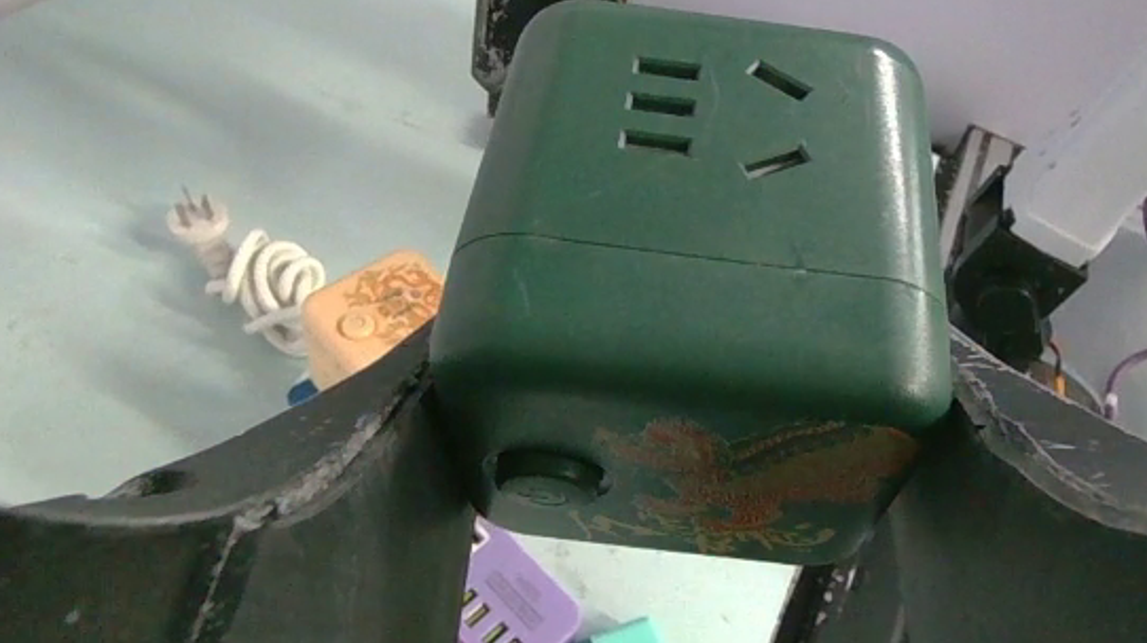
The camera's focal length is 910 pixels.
Scanning upward from the bottom edge of the image, which of the purple power strip or the dark green plug cube at (688, 339) do you hit first?
the purple power strip

After rotating the image 180 degrees, would the dark green plug cube at (688, 339) be shown lower than the purple power strip?
yes

Suppose the lens is sharp at the distance of the dark green plug cube at (688, 339). Is the purple power strip blurry from being behind the focus or in front of the focus?
behind the focus

